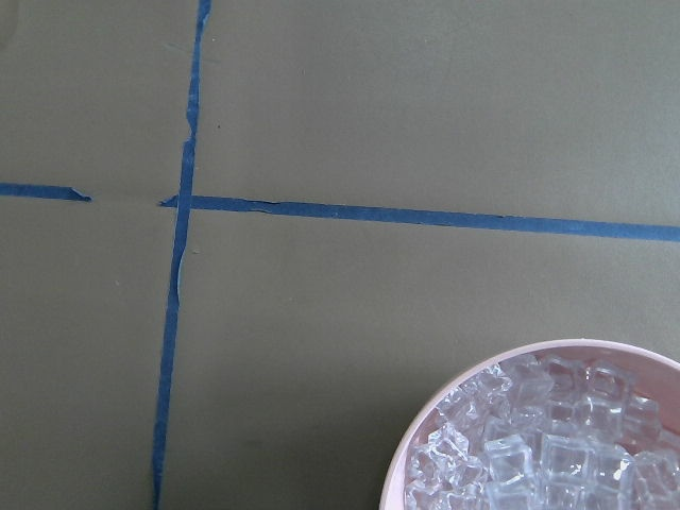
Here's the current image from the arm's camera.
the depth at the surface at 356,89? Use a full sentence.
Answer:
From the lens, the surface at 356,89 is about 360 millimetres away.
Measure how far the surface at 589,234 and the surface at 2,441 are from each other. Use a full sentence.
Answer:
Taking depth into account, the surface at 589,234 and the surface at 2,441 are 462 millimetres apart.
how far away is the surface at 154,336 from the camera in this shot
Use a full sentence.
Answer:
Judging by eye, the surface at 154,336 is 368 millimetres from the camera.
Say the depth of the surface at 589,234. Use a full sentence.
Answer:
The image puts the surface at 589,234 at a depth of 339 millimetres.
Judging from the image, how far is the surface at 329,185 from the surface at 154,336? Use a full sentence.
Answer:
Measured in 3D, the distance from the surface at 329,185 to the surface at 154,336 is 173 millimetres.
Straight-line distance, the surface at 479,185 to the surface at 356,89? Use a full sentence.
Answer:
The estimated distance from the surface at 356,89 to the surface at 479,185 is 113 millimetres.
